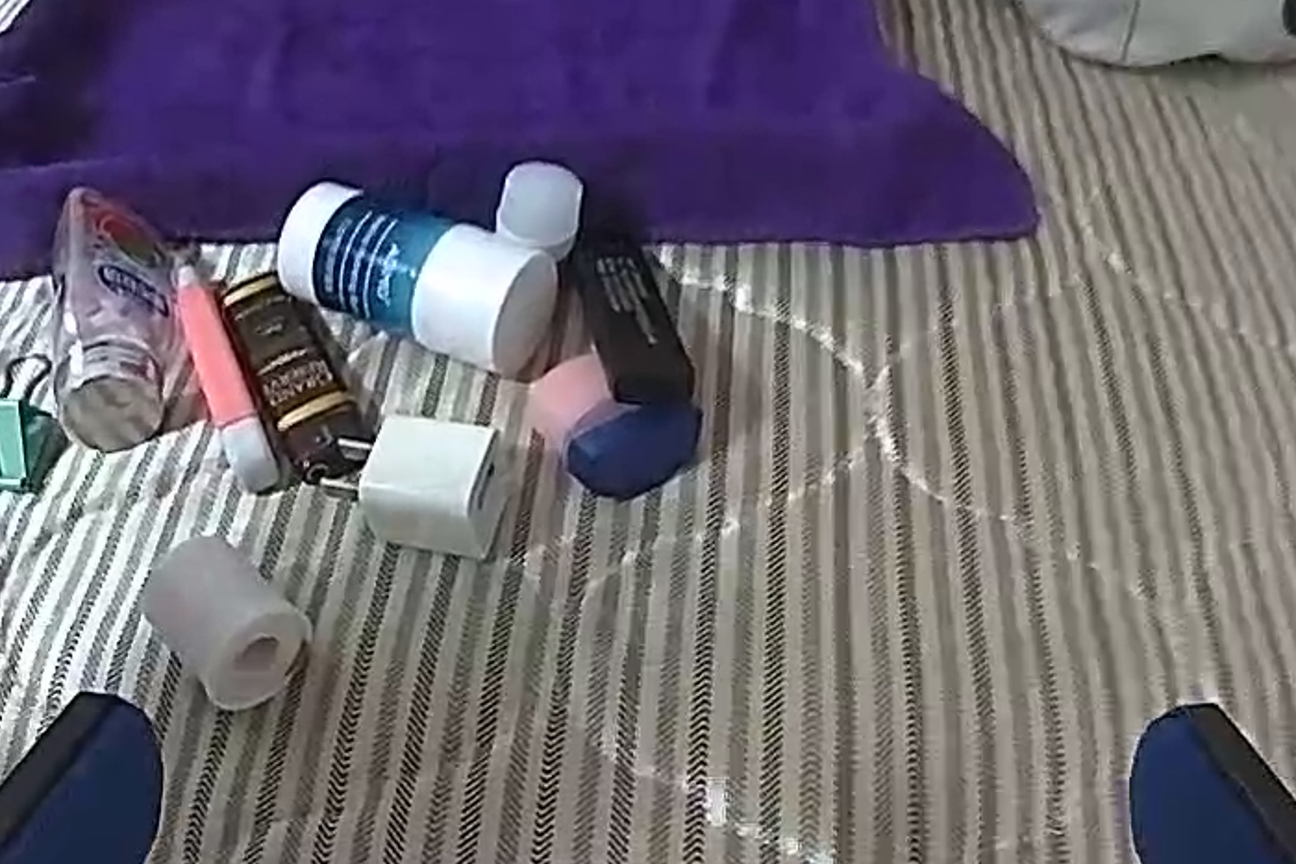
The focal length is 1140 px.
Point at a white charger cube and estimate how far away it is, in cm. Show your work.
Pixel: (437, 485)
Endpoints: (359, 474), (503, 497)
Size in pixels = sqrt((503 - 359)^2 + (497 - 474)^2) = 146 px
True size ≈ 3.5 cm
Distance from the camera = focal length * true size / size in pixels = 1140 * 3.5 / 146 = 27.3 cm
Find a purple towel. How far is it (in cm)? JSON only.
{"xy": [480, 45], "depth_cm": 41.3}
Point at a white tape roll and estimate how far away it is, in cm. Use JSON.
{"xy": [230, 624], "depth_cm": 23.5}
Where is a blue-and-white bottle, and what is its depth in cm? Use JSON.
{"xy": [424, 267], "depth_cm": 29.8}
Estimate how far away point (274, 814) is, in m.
0.23
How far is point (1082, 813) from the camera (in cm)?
22.6
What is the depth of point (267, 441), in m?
0.29
